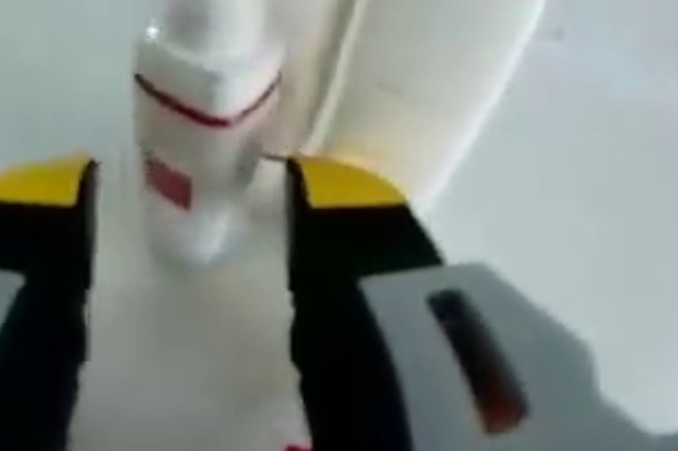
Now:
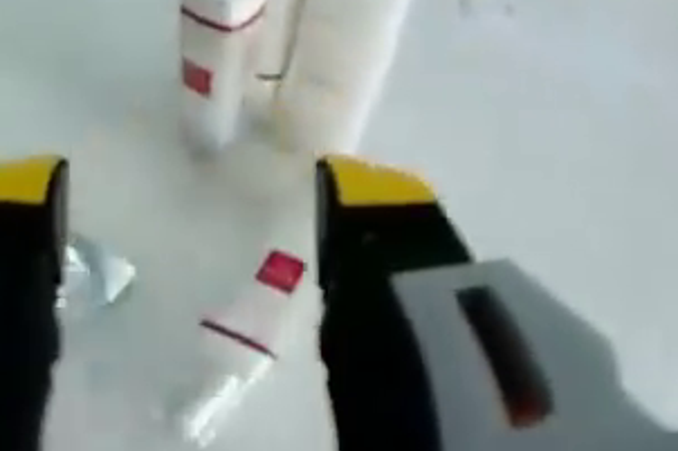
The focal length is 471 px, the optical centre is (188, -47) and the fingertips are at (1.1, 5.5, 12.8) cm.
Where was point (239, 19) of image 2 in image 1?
[233, 106]
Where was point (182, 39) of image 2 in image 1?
[140, 124]
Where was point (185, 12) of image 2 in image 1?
[143, 86]
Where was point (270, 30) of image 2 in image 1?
[293, 100]
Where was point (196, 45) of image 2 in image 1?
[163, 138]
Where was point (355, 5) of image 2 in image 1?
[446, 57]
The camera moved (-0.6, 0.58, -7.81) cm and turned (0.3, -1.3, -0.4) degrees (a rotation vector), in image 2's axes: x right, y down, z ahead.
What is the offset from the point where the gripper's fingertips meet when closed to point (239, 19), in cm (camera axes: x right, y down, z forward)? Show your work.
In image 1: (233, 106)
Lens distortion: small
Without the rotation = (233, 106) rotated by (-0.3, 1.3, 0.4) degrees = (243, 109)
Shift in y = 109 - 19 = 90 px
Pixels from centre = 109 - (-47) = 156 px
Depth = (focal length × move down - pixels from centre × move ahead) / shift = (471 × 0.58 - 156 × (-7.81)) / 90 = (273.18 - (-1218.36)) / 90 = 1491.54 / 90 = 16.6 cm
Right of the camera = (x - centre x) × depth / focal length = (239 - 188) × 16.6 / 471 = 1.8 cm
Down from the camera = (y - centre y) × depth / focal length = (19 - (-47)) × 16.6 / 471 = 2.3 cm
Offset = (right, down, depth) - fingertips = (1.8, 2.3, 16.6) - (1.1, 5.5, 12.8) = (0.7, -3.2, 3.8) cm
Is that point where the fingertips would close? no
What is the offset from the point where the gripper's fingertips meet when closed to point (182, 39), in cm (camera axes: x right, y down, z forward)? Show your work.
In image 1: (140, 124)
Lens distortion: small
Without the rotation = (140, 124) rotated by (-0.3, 1.3, 0.4) degrees = (149, 126)
Shift in y = 126 - 39 = 87 px
Pixels from centre = 126 - (-47) = 173 px
Depth = (focal length × move down - pixels from centre × move ahead) / shift = (471 × 0.58 - 173 × (-7.81)) / 87 = (273.18 - (-1351.13)) / 87 = 1624.31 / 87 = 18.7 cm
Right of the camera = (x - centre x) × depth / focal length = (182 - 188) × 18.7 / 471 = -0.2 cm
Down from the camera = (y - centre y) × depth / focal length = (39 - (-47)) × 18.7 / 471 = 3.4 cm
Offset = (right, down, depth) - fingertips = (-0.2, 3.4, 18.7) - (1.1, 5.5, 12.8) = (-1.3, -2.1, 5.9) cm
Is that point where the fingertips would close? no
